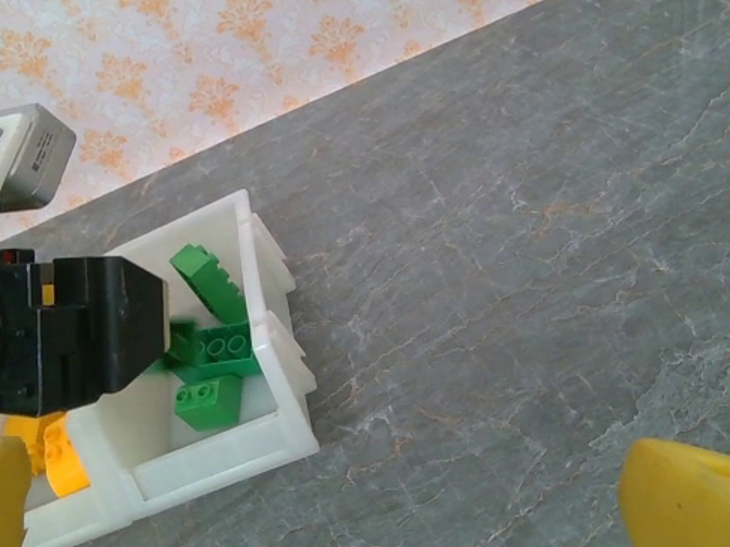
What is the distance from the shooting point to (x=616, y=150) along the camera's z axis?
41.4 cm

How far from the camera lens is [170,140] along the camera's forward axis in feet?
2.085

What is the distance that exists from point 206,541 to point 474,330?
20.2cm

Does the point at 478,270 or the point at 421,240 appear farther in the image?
the point at 421,240

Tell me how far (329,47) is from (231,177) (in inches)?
6.68

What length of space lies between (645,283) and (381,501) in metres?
0.193

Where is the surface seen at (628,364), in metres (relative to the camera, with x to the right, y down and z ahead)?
(0.139, 0.048, 0.320)

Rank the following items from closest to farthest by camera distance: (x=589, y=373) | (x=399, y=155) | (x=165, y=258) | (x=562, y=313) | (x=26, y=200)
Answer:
(x=26, y=200), (x=589, y=373), (x=562, y=313), (x=165, y=258), (x=399, y=155)

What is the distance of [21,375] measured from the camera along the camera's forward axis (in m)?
0.219

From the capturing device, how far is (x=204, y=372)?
15.38 inches

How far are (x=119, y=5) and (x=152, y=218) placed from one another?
0.205m

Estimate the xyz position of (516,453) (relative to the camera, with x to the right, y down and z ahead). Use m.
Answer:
(0.078, 0.093, 0.312)

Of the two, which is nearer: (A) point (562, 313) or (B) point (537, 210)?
(A) point (562, 313)

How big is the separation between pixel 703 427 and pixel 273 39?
1.616ft

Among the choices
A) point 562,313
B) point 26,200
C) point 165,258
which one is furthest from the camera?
point 165,258

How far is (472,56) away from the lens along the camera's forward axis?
0.549 m

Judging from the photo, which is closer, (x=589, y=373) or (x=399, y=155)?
(x=589, y=373)

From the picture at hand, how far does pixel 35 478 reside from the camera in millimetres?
407

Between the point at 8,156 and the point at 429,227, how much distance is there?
282 mm

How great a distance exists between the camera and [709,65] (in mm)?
433

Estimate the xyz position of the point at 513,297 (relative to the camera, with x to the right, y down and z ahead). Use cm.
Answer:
(9.1, 1.5, 37.1)

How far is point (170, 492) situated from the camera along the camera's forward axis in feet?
1.079

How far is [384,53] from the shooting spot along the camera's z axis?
0.605m
